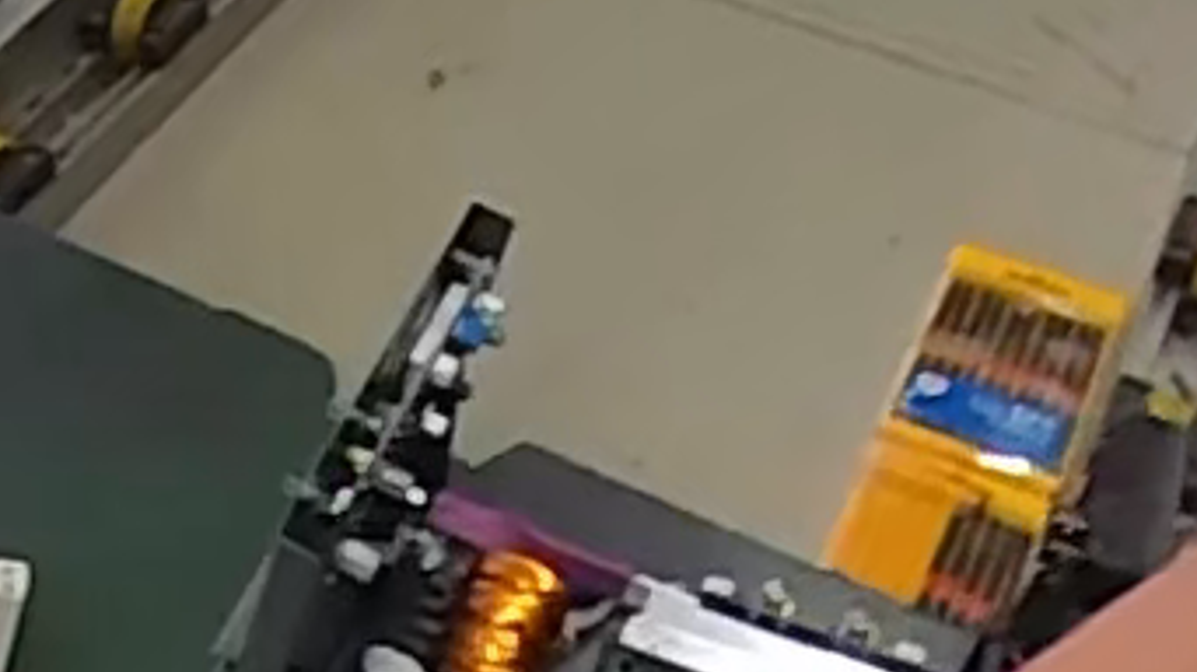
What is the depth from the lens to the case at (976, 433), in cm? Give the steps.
Edges: (1054, 267), (912, 606)
True size parallel to the image plane ≈ 17.2 cm
Size in pixels = √((1054 − 912)² + (606 − 267)²) = 368 px
Focal length ≈ 1980 px
Distance = focal length × true size / size in pixels = 1980 × 17.2 / 368 = 92.5 cm
